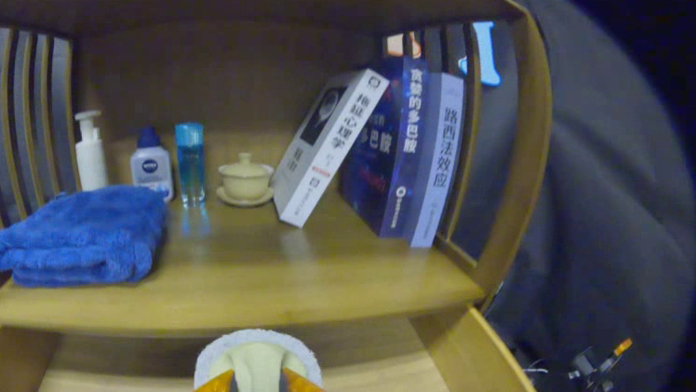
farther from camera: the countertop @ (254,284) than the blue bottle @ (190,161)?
No
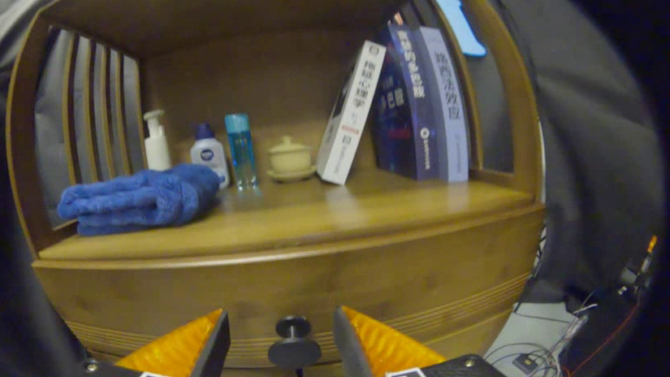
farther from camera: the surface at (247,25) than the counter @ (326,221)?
Yes
